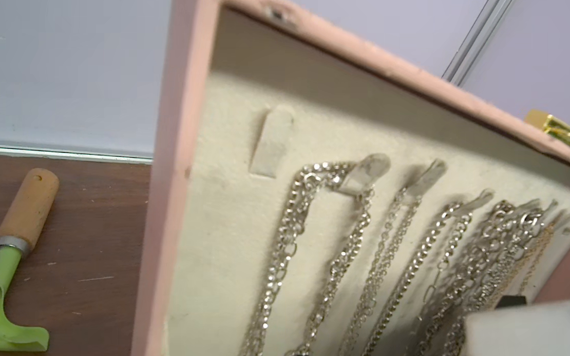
(1) I need the actual distance from the spot at (395, 249) to the lid hook near (428, 176), not the on-screen one.
Solution: 2.7 centimeters.
(2) Note to self: check how much farther the spot at (498, 18) is from the camera than the spot at (306, 211).
Solution: 47.5 centimeters.
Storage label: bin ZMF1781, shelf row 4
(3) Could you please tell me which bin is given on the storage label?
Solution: The bin on the label is ZMF1781.
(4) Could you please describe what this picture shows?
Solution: An open pink jewelry box with a cream lining holds several silver-coloured chains and a gold-coloured one on hooks, beside a green tool with a wooden handle on a dark wood-look surface.
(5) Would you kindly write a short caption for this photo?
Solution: Chain necklaces hang inside an open pink jewelry box.
